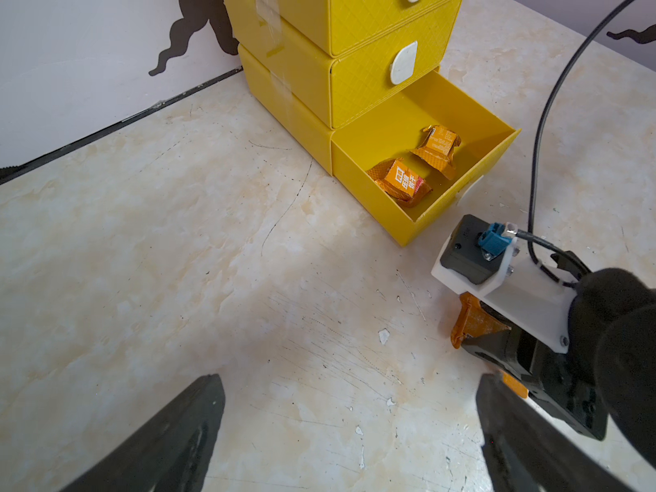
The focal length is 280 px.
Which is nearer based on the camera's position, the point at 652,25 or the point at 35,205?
the point at 35,205

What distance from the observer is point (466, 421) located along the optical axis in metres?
0.25

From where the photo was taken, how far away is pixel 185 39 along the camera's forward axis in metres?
0.42

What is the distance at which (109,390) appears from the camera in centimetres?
27.0

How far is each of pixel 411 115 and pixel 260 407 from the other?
1.305 ft

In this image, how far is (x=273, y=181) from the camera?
0.36m

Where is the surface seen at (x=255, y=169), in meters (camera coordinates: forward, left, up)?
(0.370, 0.096, 0.096)

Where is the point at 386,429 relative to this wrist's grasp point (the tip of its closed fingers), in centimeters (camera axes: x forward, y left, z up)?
(15.1, -4.7, -10.5)

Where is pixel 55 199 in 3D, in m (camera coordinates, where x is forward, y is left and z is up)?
(0.359, 0.336, 0.055)

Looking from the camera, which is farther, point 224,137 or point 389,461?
point 224,137

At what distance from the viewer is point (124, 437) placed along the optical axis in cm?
25.5

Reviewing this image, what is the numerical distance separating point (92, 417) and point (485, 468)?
1.135 feet

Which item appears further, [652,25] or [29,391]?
[652,25]

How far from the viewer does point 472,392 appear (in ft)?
0.84

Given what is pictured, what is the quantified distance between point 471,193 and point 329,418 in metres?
0.30

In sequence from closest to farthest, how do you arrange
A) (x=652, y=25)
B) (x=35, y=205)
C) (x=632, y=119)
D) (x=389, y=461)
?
(x=389, y=461) < (x=35, y=205) < (x=632, y=119) < (x=652, y=25)

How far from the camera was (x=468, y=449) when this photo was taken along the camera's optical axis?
23.9 centimetres

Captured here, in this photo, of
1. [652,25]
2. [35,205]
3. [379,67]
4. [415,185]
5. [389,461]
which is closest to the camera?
[389,461]

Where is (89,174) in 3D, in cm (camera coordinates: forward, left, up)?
(37.3, 30.9, 8.8)

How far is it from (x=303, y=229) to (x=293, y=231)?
1.2cm

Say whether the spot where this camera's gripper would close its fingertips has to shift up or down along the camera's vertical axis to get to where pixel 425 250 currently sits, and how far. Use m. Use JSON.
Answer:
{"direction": "up", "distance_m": 0.043}

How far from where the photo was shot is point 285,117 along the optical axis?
36.5 cm

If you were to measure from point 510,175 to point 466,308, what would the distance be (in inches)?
7.97

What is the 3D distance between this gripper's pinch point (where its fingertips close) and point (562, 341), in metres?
0.16

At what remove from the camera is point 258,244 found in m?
0.33

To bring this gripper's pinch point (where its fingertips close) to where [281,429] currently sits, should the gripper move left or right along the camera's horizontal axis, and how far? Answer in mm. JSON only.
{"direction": "left", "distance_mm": 46}

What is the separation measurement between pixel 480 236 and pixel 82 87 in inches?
20.72
